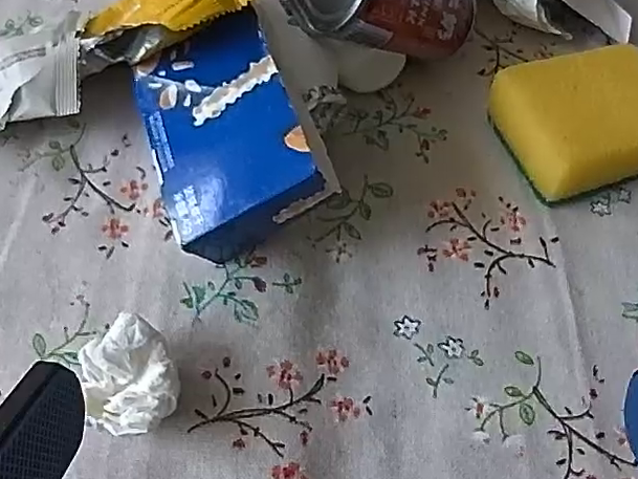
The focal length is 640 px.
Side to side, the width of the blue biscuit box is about 0.045 m.
